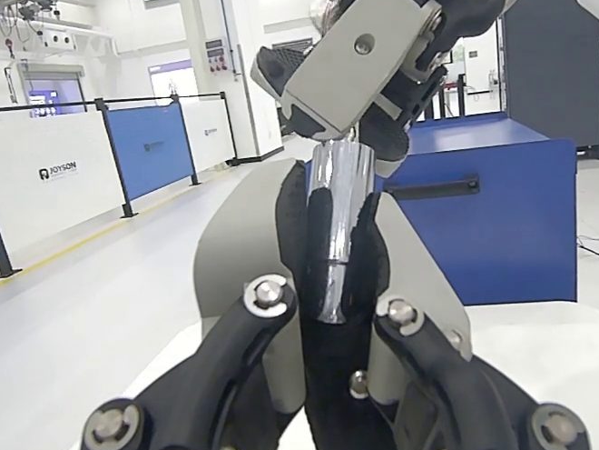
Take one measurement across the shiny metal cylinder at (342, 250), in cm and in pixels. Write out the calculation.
Real size ≈ 5.1 cm
Edge pixels: (342, 139), (342, 323)
Size in pixels = 323 - 139 = 184 px
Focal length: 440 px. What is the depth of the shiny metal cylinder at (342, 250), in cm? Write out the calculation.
Distance = focal length * real size / size in pixels = 440 * 5.1 / 184 = 12.2 cm
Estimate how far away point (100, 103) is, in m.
4.230
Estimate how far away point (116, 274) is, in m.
2.800
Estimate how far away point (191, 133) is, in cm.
571.9
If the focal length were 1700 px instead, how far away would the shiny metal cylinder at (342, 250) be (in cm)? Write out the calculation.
Distance = focal length * real size / size in pixels = 1700 * 5.1 / 184 = 47.1 cm
